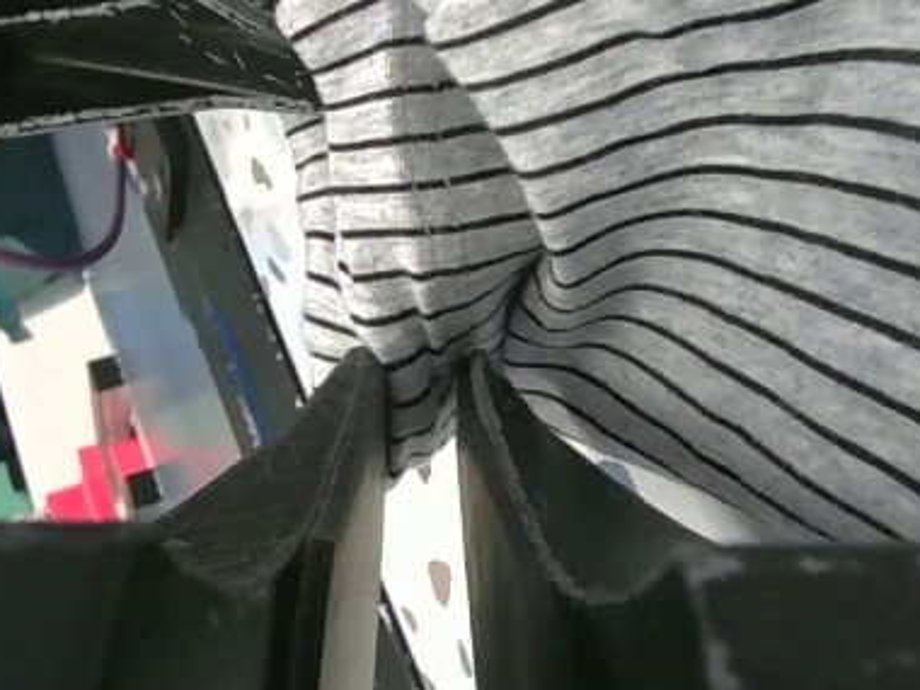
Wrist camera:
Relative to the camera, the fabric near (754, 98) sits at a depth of 0.095 meters.
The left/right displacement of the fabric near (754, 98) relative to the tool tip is 0.034 meters to the right.
